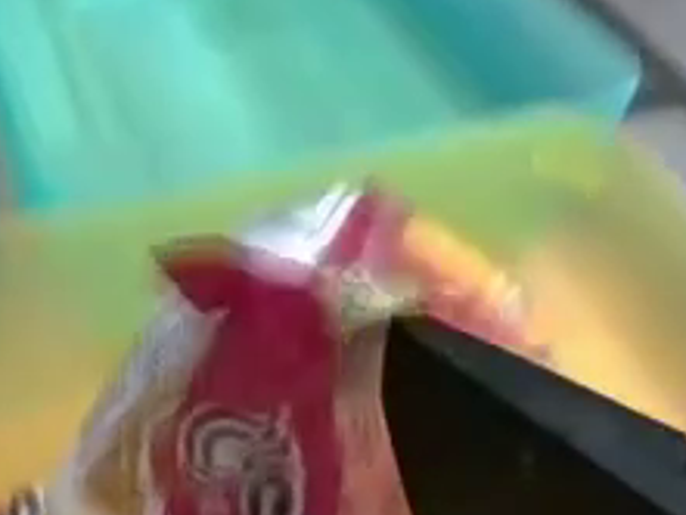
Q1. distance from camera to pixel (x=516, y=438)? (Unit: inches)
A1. The distance from the camera to pixel (x=516, y=438) is 3.4 inches.

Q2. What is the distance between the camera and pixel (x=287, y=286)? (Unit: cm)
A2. Along the camera's viewing axis, pixel (x=287, y=286) is 11.6 centimeters out.

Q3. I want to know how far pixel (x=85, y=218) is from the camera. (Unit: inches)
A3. In camera coordinates, pixel (x=85, y=218) has a depth of 9.6 inches.

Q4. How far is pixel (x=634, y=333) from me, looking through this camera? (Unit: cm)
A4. From the lens, pixel (x=634, y=333) is about 31.0 centimeters away.

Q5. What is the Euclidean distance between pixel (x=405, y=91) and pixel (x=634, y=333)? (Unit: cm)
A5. Pixel (x=405, y=91) and pixel (x=634, y=333) are 13.7 centimeters apart.

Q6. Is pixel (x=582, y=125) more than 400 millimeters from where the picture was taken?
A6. No.

